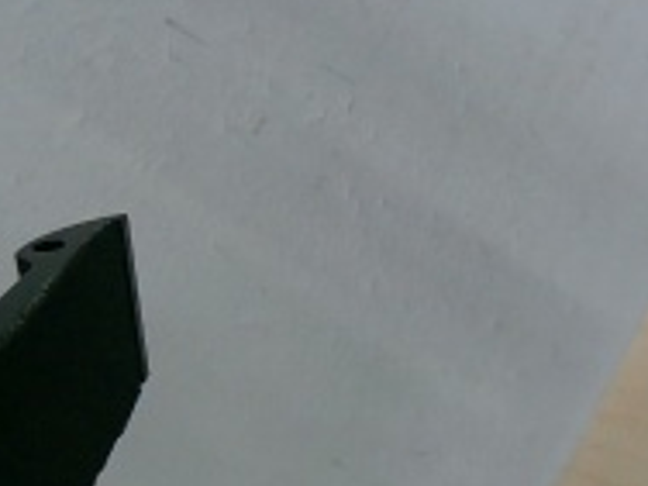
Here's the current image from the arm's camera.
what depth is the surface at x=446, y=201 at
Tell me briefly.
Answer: Maybe 248 mm.
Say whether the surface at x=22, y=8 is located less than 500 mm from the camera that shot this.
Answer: Yes.
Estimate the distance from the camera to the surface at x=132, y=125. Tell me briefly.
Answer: Roughly 250 mm from the viewpoint.
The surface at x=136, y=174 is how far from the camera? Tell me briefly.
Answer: 248 mm.
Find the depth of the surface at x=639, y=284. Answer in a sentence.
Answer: Its depth is about 247 mm.
